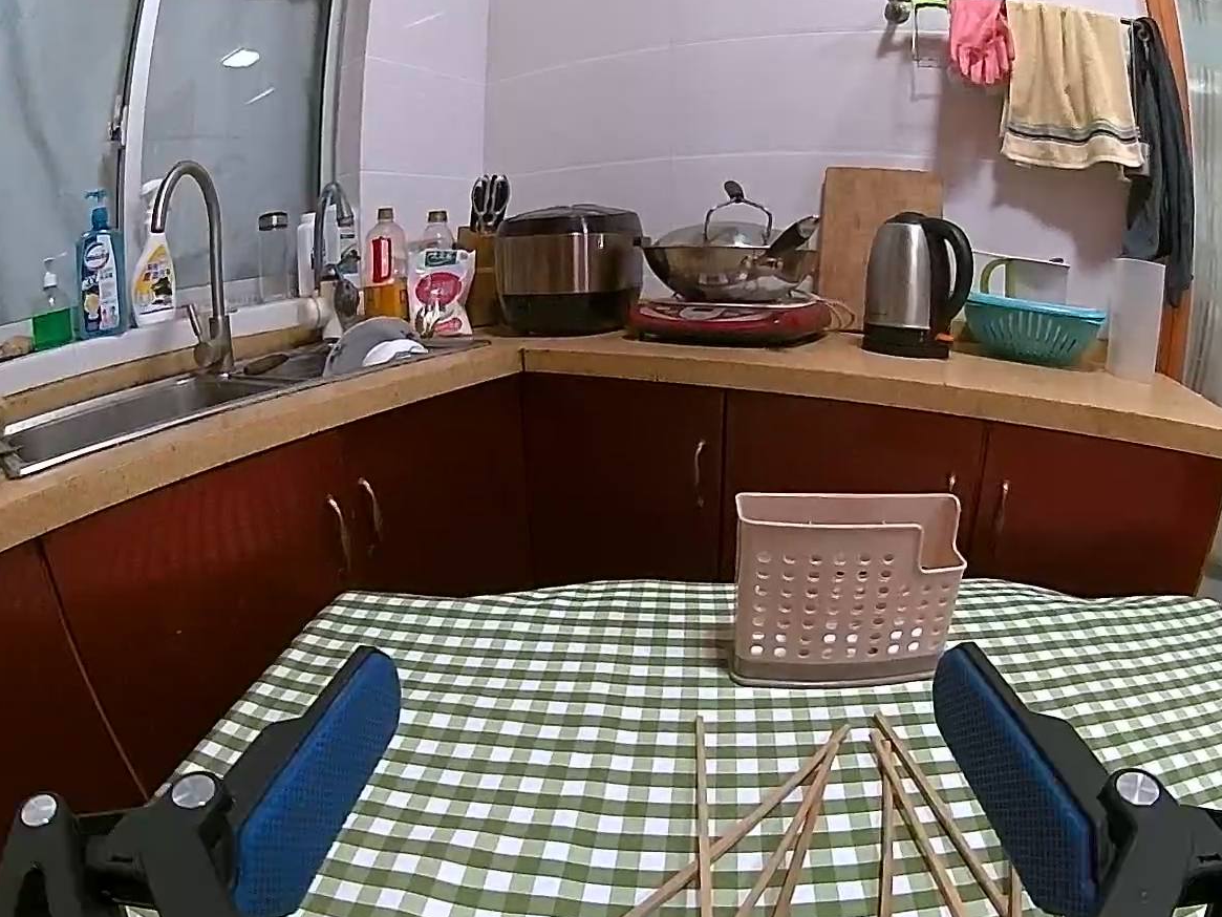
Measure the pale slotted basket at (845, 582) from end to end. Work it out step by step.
Actual span ≈ 15.6 cm
Edges: (848, 683), (849, 495)
Span in the image = sqrt((849 - 848)^2 + (683 - 495)^2) = 188 px
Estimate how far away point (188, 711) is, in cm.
53.7
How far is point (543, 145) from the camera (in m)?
1.55
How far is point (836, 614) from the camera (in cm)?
48.1
